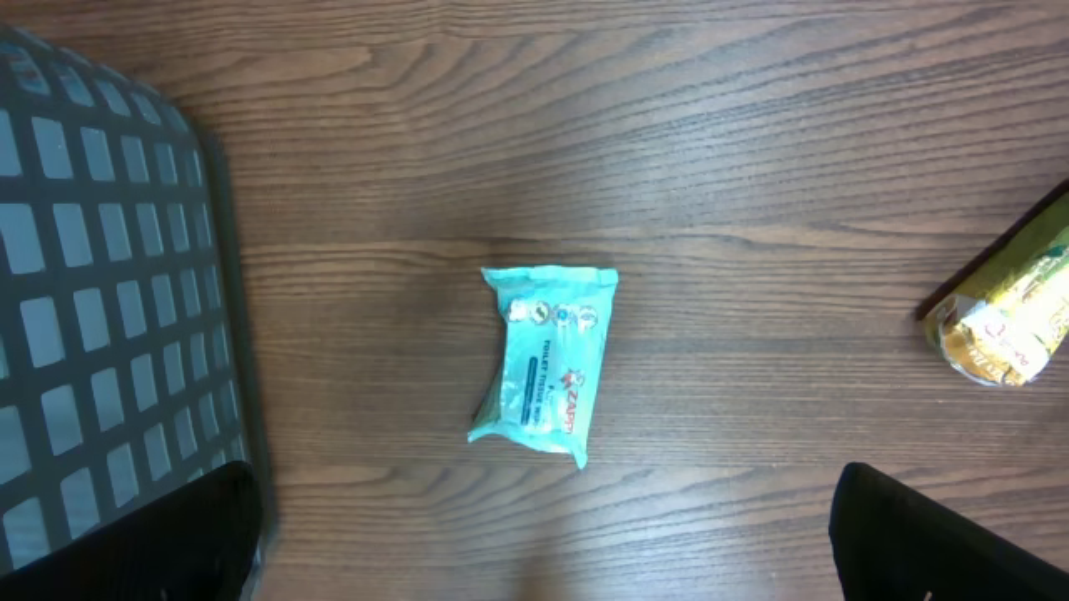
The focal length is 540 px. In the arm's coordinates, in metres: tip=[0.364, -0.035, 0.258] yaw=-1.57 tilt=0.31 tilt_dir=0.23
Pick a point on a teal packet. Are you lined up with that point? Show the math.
Teal packet: at (555, 299)
Going straight down, the gripper lands at: (565, 293)
Error right in the image: about -0.006 m
Error up in the image: about -0.004 m
Image right, in the arm's axes = (cos(yaw), sin(yaw)) = (cos(-1.57), sin(-1.57)) = (0.001, -1.000)
Image up, in the arm's axes = (-sin(yaw), cos(yaw)) = (1.000, 0.001)
Move = error right * image right + error up * image up = -0.006 * (0.001, -1.000) + (-0.004) * (1.000, 0.001) = (-0.004, 0.006) m
New position = tip + move = (0.364, -0.035) + (-0.004, 0.006) = (0.360, -0.029) m
Length of the move = sqrt((-0.004)^2 + 0.006^2) = 0.007 m
Lined up (within 0.02 m)? 0.007 < 0.02, so yes
